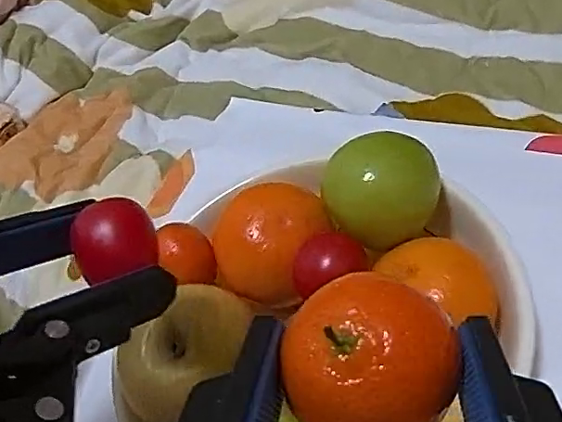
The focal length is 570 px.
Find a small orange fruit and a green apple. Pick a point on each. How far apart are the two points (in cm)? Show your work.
Small orange fruit: pixel (371, 368), depth ≈ 10.6 cm
Green apple: pixel (381, 180), depth ≈ 24.2 cm
Gap in the image plane ≈ 3.9 cm
Depth gap = 24.2 − 10.6 = 13.6 cm
Straight-line distance = √(gap in the image plane² + depth gap²) = √(3.9² + 13.6²) = 14.1 cm
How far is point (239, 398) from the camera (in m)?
0.095
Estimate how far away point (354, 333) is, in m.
0.108
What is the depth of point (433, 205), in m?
0.250
